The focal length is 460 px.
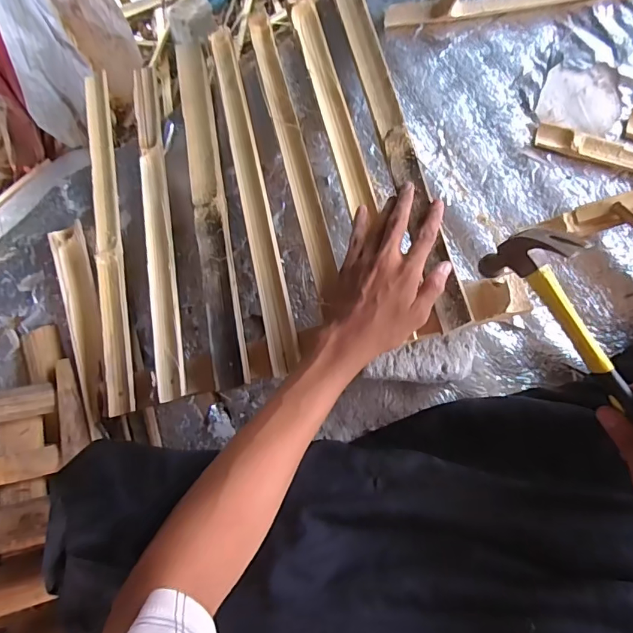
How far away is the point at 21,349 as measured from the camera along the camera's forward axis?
63.3 cm

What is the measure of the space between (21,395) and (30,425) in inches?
1.68

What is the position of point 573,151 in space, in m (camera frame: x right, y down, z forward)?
(0.318, -0.204, 0.565)

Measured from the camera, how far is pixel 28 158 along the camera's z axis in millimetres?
1168

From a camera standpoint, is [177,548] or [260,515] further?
[260,515]

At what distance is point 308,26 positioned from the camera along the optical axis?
0.629m

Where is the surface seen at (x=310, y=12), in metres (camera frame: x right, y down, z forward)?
(-0.009, -0.422, 0.632)

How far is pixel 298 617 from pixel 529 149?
57.8 cm

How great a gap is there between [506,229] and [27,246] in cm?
66.8

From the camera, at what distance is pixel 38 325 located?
641mm

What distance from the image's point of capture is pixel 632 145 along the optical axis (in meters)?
0.553

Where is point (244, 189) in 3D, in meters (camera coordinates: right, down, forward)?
(-0.094, -0.166, 0.595)

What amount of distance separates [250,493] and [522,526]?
0.810 feet

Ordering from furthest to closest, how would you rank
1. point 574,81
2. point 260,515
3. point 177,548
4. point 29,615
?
point 574,81
point 29,615
point 260,515
point 177,548

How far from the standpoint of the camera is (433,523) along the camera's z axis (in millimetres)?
424

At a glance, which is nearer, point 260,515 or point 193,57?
point 260,515

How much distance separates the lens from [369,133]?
60.3 cm

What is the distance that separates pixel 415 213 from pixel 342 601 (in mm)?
393

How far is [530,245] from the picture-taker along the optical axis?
1.218ft

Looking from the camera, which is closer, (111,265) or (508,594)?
(508,594)

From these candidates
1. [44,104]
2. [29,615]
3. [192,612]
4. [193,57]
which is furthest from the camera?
[44,104]

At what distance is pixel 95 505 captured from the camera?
403 mm

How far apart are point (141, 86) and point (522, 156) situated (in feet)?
1.840
